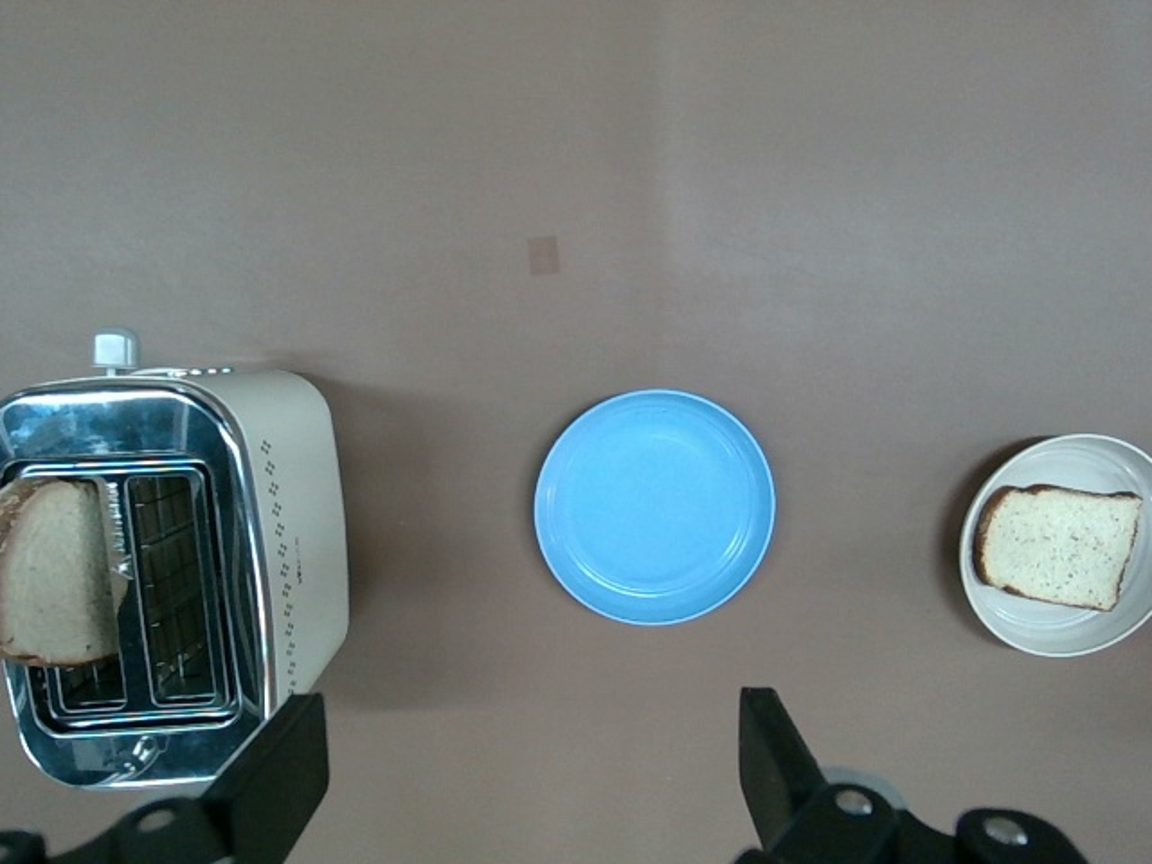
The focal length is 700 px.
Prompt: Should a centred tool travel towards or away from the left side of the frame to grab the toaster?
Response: towards

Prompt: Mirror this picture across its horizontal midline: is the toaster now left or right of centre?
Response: left

